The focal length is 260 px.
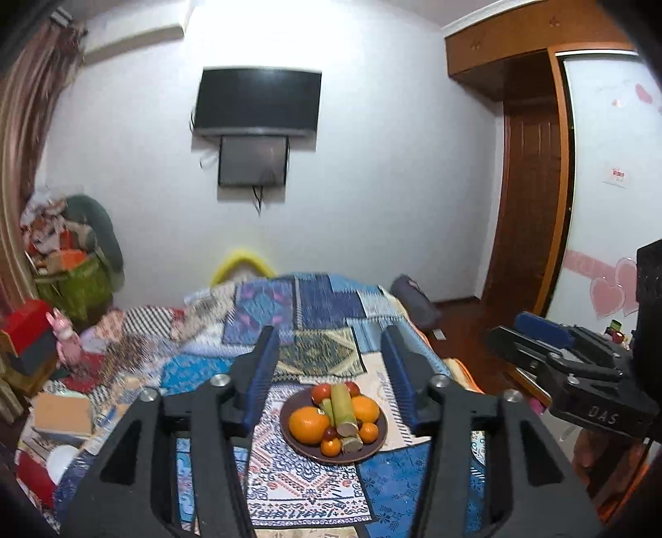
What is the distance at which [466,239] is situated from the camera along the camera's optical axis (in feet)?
6.569

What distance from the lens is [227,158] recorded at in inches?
48.48

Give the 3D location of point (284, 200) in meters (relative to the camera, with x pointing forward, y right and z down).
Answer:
(1.480, -0.291, -0.400)

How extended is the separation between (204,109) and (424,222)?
1684 mm

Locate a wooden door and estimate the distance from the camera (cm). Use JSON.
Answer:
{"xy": [534, 199], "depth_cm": 153.0}

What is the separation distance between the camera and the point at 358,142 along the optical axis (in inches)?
58.64

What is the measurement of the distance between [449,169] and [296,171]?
46.85 inches

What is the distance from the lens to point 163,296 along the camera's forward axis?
1415mm

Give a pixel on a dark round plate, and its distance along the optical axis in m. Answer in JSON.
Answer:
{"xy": [333, 455], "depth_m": 0.316}

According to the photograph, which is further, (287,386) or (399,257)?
(399,257)

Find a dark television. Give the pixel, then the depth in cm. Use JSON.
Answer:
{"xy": [257, 102], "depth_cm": 117.5}

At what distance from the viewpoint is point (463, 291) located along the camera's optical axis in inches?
86.91

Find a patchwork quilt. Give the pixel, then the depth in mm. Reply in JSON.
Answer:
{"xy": [319, 306], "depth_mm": 778}

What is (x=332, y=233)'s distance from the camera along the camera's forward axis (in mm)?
1636

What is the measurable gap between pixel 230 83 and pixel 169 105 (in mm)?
407

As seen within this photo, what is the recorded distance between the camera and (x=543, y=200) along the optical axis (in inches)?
56.76

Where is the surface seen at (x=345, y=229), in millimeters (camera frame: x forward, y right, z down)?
(1657, 85, -242)

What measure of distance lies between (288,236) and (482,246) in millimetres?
1771

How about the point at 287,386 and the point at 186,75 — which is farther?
the point at 186,75

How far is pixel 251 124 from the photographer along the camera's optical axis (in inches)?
47.64

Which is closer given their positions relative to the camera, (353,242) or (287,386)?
(287,386)
